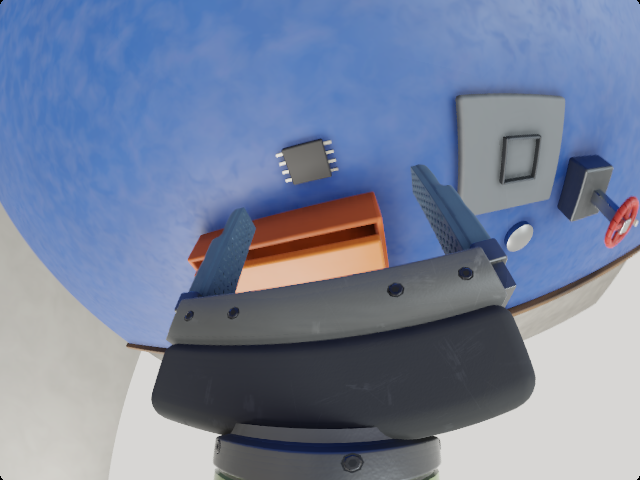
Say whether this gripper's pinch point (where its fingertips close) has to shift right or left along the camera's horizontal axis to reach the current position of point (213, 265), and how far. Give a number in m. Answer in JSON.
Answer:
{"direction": "left", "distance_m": 0.060}

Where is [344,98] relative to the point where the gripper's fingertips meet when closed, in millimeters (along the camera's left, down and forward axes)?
(-22, -127, 77)

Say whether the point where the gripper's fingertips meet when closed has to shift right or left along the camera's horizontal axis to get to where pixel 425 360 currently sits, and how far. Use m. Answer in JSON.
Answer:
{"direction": "right", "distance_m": 0.019}

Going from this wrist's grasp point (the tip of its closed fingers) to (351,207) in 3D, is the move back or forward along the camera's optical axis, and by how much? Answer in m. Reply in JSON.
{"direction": "forward", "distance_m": 0.139}

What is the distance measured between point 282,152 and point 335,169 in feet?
0.221

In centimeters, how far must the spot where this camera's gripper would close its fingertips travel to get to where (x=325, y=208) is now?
15.4

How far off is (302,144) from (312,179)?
0.154 ft

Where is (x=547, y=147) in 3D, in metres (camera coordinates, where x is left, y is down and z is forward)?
(-0.331, -0.135, 0.217)

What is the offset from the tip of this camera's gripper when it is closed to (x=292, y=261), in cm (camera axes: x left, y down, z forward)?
(3.8, 5.3, 13.6)

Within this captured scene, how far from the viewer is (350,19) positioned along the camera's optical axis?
168 mm

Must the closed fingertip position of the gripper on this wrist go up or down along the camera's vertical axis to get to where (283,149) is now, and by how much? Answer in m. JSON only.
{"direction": "up", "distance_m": 0.079}

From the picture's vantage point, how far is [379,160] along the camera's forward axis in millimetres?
277

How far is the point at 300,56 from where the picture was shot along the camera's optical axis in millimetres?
198

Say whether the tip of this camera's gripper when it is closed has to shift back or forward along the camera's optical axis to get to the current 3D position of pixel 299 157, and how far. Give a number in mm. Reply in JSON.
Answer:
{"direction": "forward", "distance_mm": 117}

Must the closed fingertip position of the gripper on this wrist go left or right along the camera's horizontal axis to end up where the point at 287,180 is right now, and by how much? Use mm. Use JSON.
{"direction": "left", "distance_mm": 46}

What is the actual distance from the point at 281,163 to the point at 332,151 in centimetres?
6.4

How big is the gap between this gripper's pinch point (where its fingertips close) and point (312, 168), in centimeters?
14.0

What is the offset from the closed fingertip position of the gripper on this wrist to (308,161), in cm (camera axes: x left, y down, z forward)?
(1.8, -6.6, 12.1)

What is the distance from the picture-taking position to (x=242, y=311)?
71mm

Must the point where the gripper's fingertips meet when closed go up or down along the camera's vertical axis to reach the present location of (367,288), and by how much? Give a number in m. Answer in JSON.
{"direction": "down", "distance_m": 0.040}
